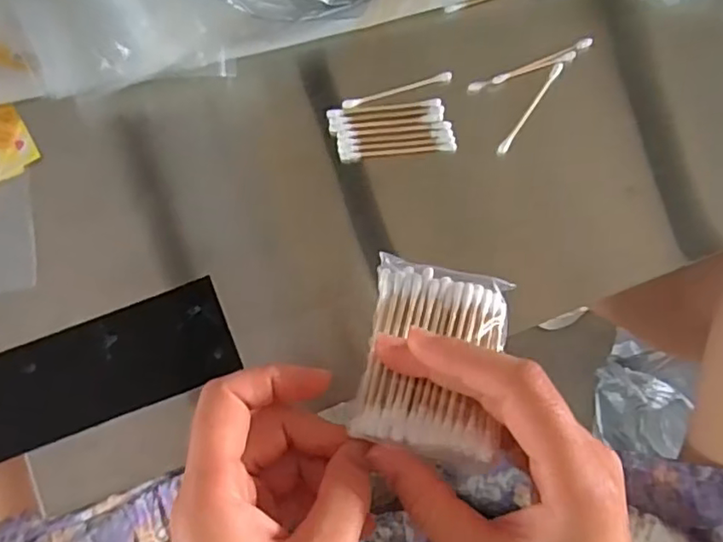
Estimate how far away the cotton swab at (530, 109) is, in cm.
38.2
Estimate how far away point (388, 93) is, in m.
0.38
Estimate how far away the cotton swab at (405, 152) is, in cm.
37.9
